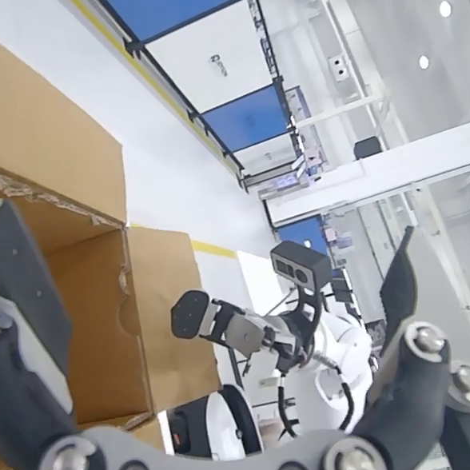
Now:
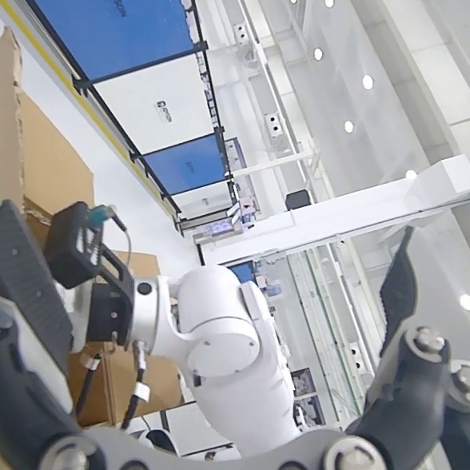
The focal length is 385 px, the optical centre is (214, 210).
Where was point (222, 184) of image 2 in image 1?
[285, 137]
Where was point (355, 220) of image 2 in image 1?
[432, 165]
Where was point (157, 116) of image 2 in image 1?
[212, 71]
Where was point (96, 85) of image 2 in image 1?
[147, 45]
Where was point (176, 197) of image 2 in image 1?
[238, 153]
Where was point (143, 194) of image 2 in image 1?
[204, 153]
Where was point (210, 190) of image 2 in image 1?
[273, 144]
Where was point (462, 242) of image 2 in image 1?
out of view
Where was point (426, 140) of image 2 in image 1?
out of view
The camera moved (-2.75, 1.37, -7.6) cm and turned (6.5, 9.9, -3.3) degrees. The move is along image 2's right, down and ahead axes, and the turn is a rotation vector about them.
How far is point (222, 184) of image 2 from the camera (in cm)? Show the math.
In image 1: (285, 137)
Lens distortion: small
Without the rotation = (285, 137) rotated by (-6.5, -9.9, 3.3) degrees = (220, 185)
Disparity in x = 220 - 222 = -2 px, too small to triangulate
Estimated depth ≈ 574.9 cm
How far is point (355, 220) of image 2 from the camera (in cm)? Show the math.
In image 1: (432, 165)
Lens distortion: small
Without the rotation = (432, 165) rotated by (-6.5, -9.9, 3.3) degrees = (351, 220)
Disparity in x = 351 - 355 = -4 px, too small to triangulate
Estimated depth ≈ 618.0 cm
